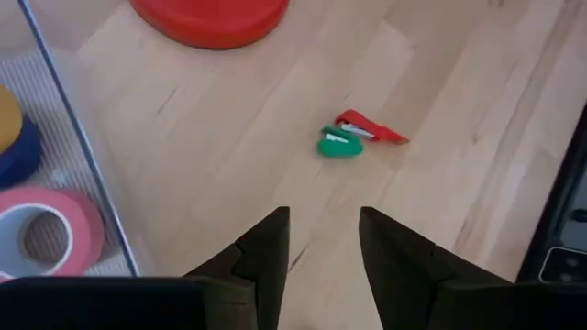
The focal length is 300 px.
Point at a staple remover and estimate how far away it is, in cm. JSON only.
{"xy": [353, 138], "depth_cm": 27.4}
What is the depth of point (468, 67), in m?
0.337
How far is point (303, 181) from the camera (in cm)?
27.1
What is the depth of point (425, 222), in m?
0.303
